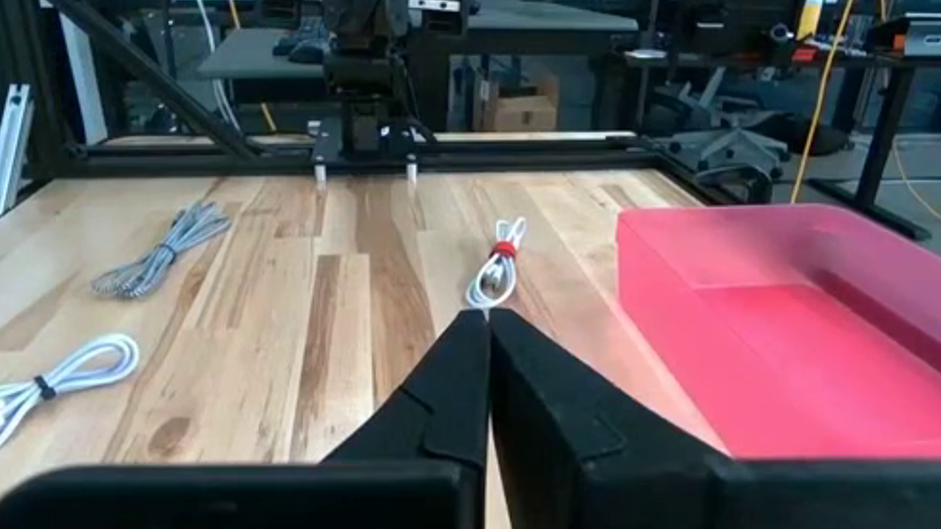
**how much do we translate the arm in the plane at right angles to the fingers to target the pink tray at pixel [846, 349]
[mm]**
Adjust 272 mm right and 170 mm down.

**Range to the pink tray at pixel [846, 349]? [mm]**
About 421 mm from the camera.

